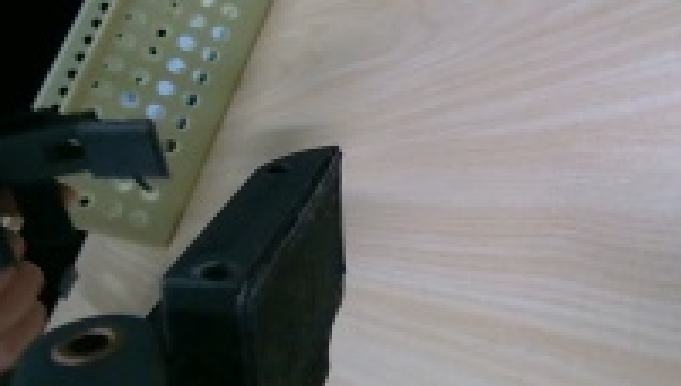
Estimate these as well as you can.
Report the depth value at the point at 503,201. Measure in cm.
It's about 20.0cm away.

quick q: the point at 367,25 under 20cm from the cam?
no

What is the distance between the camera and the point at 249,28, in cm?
I'd say 47.5cm.

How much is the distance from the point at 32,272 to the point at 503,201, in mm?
It comes to 241mm.

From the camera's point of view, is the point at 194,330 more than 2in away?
yes

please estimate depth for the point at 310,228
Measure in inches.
Maybe 3.4in.

